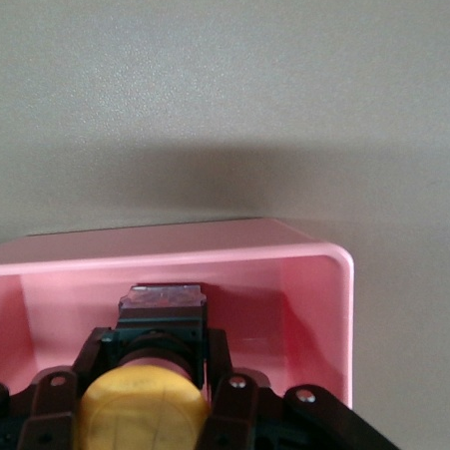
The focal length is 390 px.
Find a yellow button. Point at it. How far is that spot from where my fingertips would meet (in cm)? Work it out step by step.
Where the fingertips would meet: at (160, 352), depth ≈ 16.4 cm
Yellow button: at (141, 407), depth ≈ 10.7 cm
Forward = object depth − fingertip depth = 10.7 − 16.4 = -5.7 cm
Right of the fingertips ≈ -0.2 cm
Down from the fingertips ≈ -0.5 cm
Distance = √(forward² + right² + down²) = √((-5.7)² + (-0.2)² + (-0.5)²) = 5.7 cm
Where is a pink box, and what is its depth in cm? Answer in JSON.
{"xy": [319, 300], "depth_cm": 13.9}
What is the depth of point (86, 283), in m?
0.187
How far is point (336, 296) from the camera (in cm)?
12.3
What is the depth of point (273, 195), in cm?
17.7
